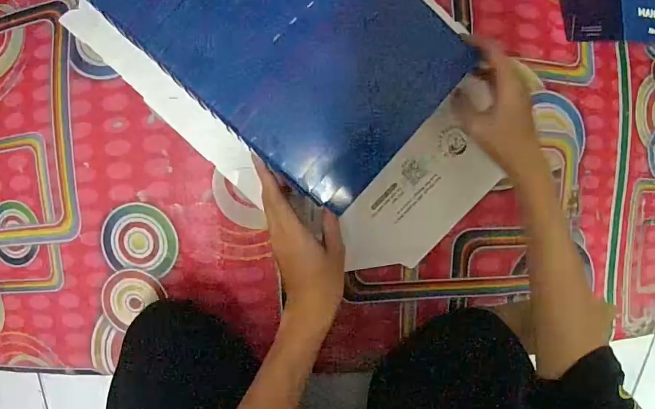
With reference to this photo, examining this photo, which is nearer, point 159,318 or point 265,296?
point 159,318

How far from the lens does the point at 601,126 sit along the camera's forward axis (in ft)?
1.537

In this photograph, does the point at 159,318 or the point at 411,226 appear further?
the point at 411,226

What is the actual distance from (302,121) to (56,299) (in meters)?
0.365

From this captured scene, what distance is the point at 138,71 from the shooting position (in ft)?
1.386

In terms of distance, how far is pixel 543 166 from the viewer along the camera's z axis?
35.0 centimetres

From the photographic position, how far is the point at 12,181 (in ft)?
1.406

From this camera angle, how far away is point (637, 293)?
1.638 feet

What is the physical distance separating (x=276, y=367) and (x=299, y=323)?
1.76 inches

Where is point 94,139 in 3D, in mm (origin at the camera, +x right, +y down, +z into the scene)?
(-248, -76, 433)

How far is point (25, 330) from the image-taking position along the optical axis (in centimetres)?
44.9

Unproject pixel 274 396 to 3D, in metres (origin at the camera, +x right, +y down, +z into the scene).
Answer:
(-0.046, 0.164, 0.359)

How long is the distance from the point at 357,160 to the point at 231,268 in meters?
0.206

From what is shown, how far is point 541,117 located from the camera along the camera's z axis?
457 millimetres

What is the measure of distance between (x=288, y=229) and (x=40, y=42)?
1.164 ft

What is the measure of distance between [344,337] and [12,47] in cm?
51.4

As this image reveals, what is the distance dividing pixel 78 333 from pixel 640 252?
2.382 feet

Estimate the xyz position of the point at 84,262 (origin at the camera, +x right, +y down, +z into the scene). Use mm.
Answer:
(-276, 59, 456)

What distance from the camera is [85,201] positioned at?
44.4cm

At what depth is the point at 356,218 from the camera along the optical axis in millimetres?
465
